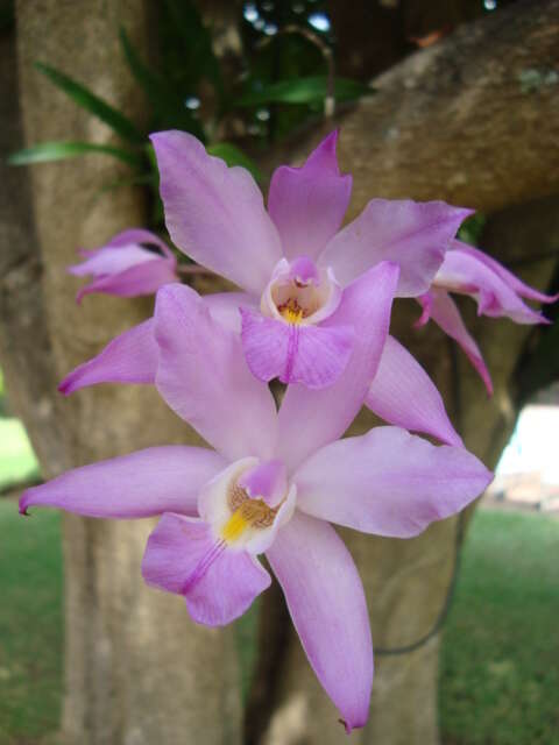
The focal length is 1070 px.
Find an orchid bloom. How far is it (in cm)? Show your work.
Position in the image: (271, 485)
Edge pixels: (139, 332), (369, 629)
Size in the image = sqrt((369 - 139)^2 + (629 - 332)^2) = 376 px
True size ≈ 8.1 cm
Distance from the camera = focal length * true size / size in the image = 1070 * 8.1 / 376 = 23.1 cm
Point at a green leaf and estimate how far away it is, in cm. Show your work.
Position in the image: (69, 153)
Edge pixels: (7, 158), (138, 155)
Size in the image = sqrt((138 - 7)^2 + (158 - 155)^2) = 131 px
True size ≈ 5.9 cm
Distance from the camera = focal length * true size / size in the image = 1070 * 5.9 / 131 = 48.2 cm
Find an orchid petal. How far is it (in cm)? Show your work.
Position in the image: (327, 612)
Edge pixels: (297, 512), (362, 724)
Size in the image = sqrt((362 - 297)^2 + (724 - 512)^2) = 222 px
True size ≈ 4.8 cm
Distance from the camera = focal length * true size / size in the image = 1070 * 4.8 / 222 = 23.1 cm
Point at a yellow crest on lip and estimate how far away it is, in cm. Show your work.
Position in the image: (248, 519)
Edge pixels: (221, 534), (276, 508)
Size in the image = sqrt((276 - 221)^2 + (534 - 508)^2) = 61 px
True size ≈ 1.3 cm
Distance from the camera = focal length * true size / size in the image = 1070 * 1.3 / 61 = 22.8 cm
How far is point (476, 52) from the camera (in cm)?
42.6
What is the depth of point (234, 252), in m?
0.240
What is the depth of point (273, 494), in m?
0.231
